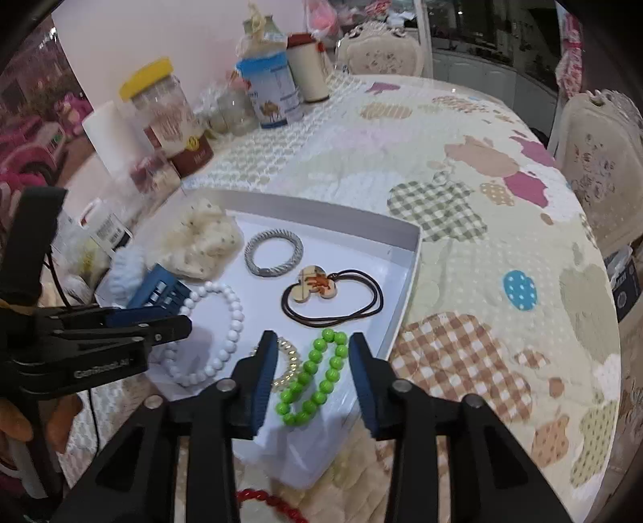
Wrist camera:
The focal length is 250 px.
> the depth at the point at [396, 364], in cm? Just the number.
16
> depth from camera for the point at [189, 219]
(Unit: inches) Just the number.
10
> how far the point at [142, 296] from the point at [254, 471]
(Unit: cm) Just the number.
20
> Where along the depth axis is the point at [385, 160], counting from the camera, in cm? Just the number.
30
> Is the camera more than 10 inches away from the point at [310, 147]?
yep
